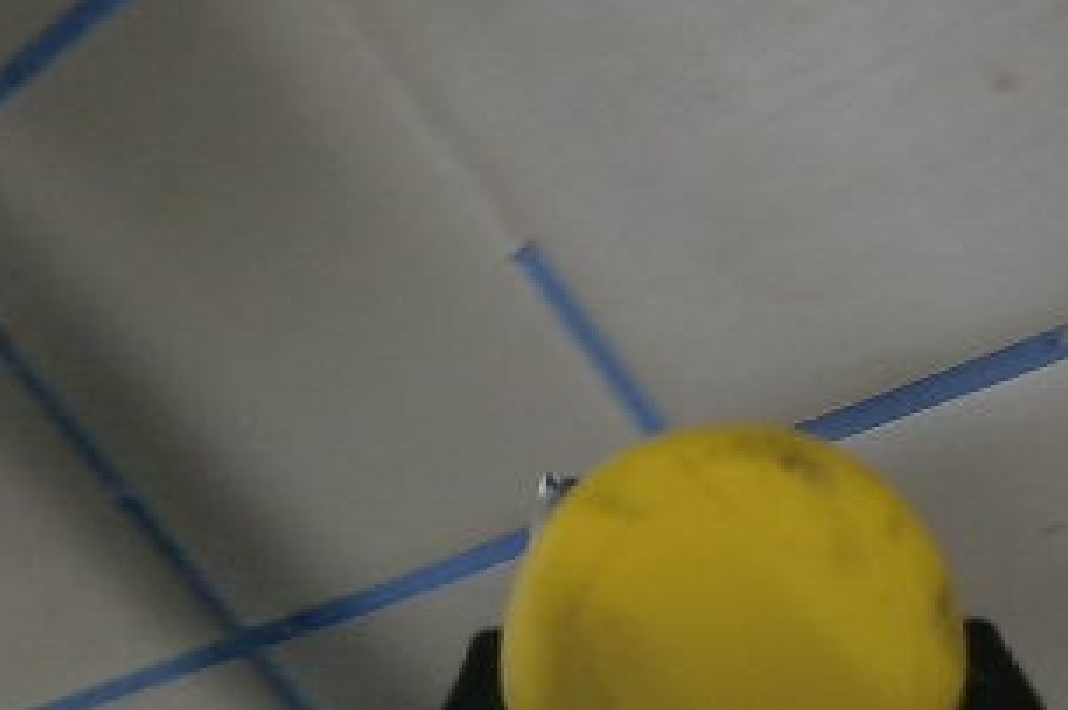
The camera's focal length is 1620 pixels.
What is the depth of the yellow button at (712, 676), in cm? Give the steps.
Physical size ≈ 3.9 cm
Edges: (502, 676), (964, 676)
Size in pixels = 964 − 502 = 462 px
Depth = focal length × physical size / size in pixels = 1620 × 3.9 / 462 = 13.7 cm
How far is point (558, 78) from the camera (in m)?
0.48
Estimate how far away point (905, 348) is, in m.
0.48
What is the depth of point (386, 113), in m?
0.51
